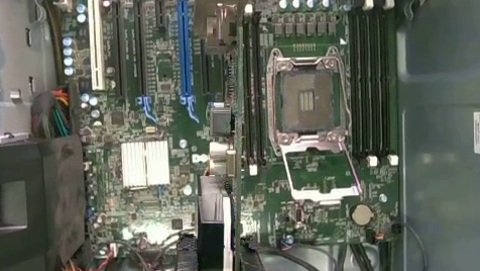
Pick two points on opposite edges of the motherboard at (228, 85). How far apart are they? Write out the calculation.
Actual span ≈ 30.6 cm
Edges: (76, 91), (394, 79)
Span in the image = sqrt((394 - 76)^2 + (91 - 79)^2) = 318 px
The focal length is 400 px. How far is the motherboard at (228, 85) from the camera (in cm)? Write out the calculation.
Distance = focal length * actual span / span in the image = 400 * 30.6 / 318 = 38.5 cm
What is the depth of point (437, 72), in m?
0.330
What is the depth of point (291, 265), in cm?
39.6
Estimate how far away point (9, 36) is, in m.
0.282
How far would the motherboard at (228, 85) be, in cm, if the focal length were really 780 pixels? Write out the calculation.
Distance = focal length * actual span / span in the image = 780 * 30.6 / 318 = 75.1 cm
